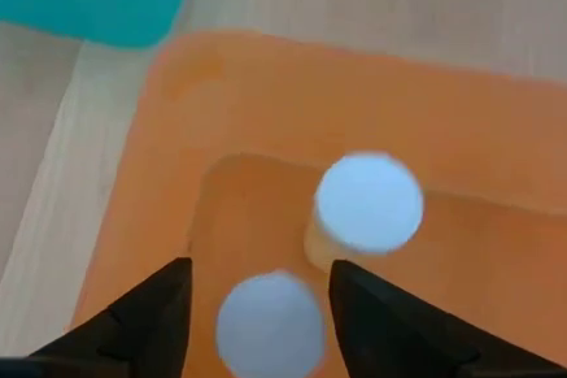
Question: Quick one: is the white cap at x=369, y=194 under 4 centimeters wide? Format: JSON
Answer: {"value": true}

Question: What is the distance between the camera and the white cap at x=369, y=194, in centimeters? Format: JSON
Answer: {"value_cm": 10.6}

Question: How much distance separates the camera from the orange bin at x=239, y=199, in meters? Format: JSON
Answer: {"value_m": 0.176}

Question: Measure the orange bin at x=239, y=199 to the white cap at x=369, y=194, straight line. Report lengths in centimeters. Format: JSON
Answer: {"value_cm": 7.6}

